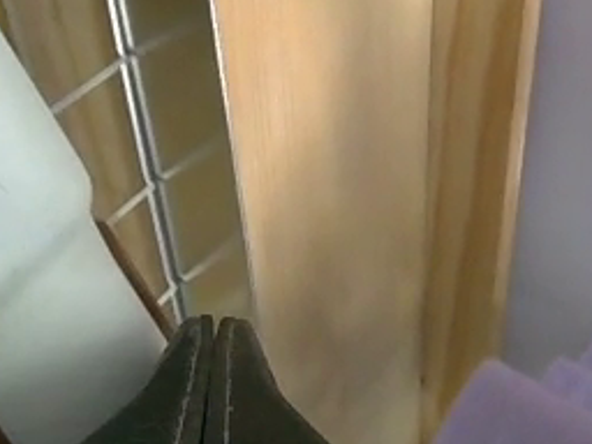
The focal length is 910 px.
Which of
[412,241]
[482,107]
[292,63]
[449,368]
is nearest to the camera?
[292,63]

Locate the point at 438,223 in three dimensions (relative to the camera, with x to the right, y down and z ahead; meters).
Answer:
(0.079, 0.001, 0.515)

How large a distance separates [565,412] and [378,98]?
0.547 ft

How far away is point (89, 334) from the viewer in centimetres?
13.1

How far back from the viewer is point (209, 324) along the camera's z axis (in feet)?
0.457

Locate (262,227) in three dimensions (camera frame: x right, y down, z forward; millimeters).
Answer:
(-14, 2, 375)

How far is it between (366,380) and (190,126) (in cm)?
33.2

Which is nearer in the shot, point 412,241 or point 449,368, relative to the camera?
point 412,241

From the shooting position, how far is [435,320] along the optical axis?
0.570 m

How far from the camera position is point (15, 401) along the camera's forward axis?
0.403 ft

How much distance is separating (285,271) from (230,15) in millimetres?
136

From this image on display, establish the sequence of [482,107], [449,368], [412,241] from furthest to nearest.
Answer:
[449,368]
[412,241]
[482,107]

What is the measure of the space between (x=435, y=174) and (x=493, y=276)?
0.073m

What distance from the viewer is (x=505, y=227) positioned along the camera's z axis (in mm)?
497

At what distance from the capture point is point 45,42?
23.9cm

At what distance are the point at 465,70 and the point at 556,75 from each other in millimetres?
43

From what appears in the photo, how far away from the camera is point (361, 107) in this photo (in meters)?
0.407

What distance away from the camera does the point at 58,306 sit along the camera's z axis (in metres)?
0.126

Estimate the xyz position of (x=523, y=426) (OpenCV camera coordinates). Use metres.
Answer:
(0.076, 0.069, 0.309)

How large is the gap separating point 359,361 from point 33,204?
0.409 metres

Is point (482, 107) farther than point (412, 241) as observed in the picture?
No

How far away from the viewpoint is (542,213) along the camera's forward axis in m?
0.499
